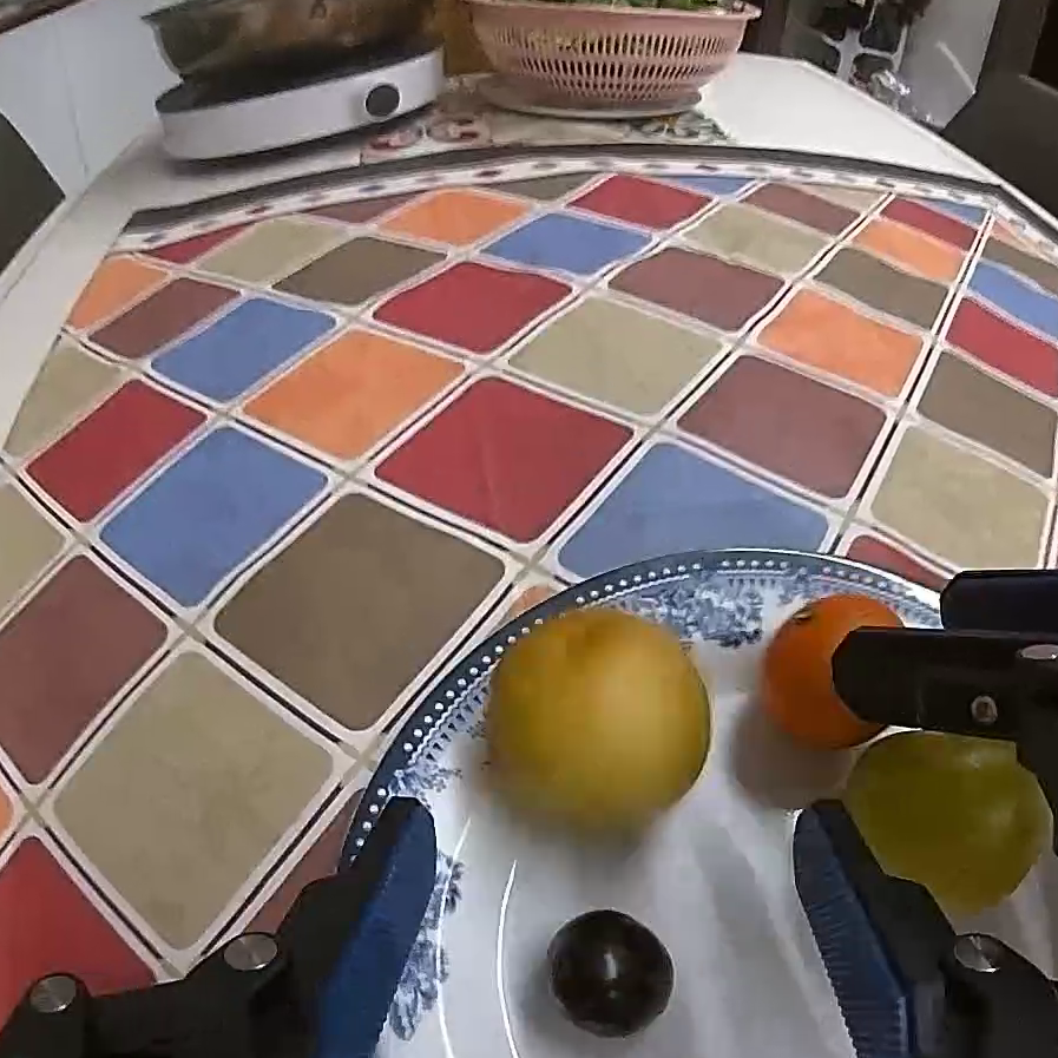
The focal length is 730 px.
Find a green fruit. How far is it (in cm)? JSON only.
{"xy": [948, 813], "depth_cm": 13.2}
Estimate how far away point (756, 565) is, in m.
0.202
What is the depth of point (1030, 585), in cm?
14.5
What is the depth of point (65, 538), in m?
0.209
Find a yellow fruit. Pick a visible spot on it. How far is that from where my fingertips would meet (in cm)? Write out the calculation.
Where the fingertips would meet: at (613, 817), depth ≈ 13.1 cm
Yellow fruit: at (597, 718), depth ≈ 14.6 cm
Forward = object depth − fingertip depth = 14.6 − 13.1 = 1.5 cm
Right of the fingertips ≈ -0.3 cm
Down from the fingertips ≈ -1.6 cm
Total distance = √(forward² + right² + down²) = √(1.5² + (-0.3)² + (-1.6)²) = 2.2 cm
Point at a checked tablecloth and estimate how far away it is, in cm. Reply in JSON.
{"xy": [435, 441], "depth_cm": 24.4}
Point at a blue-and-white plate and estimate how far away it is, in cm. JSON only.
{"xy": [435, 960], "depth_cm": 14.1}
